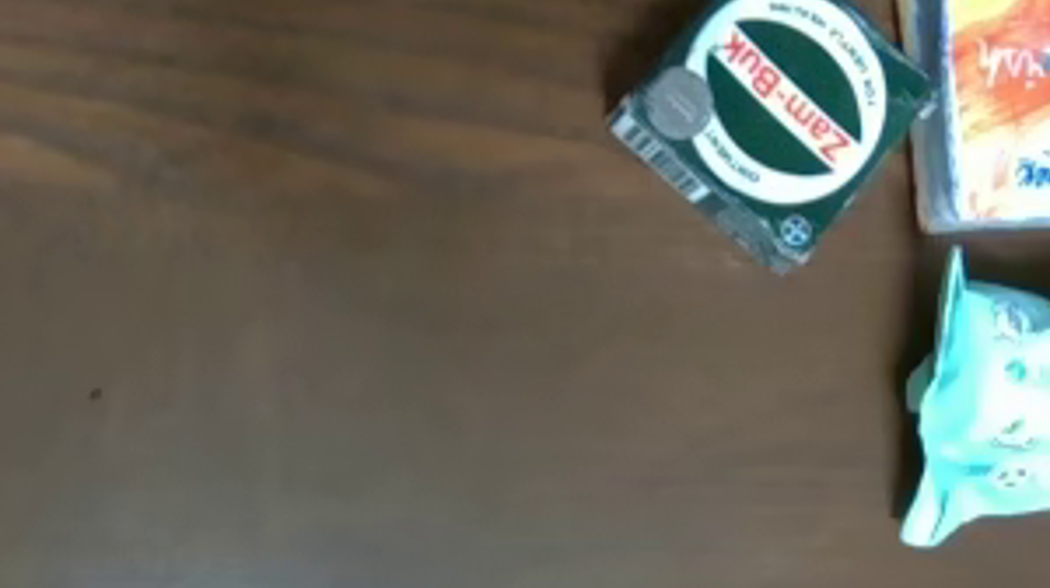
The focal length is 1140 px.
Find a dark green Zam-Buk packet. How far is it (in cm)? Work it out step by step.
Location: (782, 99)
Edges: (693, 204), (858, 14)
Span in pixels = √((858 − 693)² + (204 − 14)²) = 252 px
Real span ≈ 6.6 cm
Depth = focal length × real span / span in pixels = 1140 × 6.6 / 252 = 29.9 cm
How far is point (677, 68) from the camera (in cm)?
29.1
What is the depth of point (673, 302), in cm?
32.0
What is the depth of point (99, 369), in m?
0.30
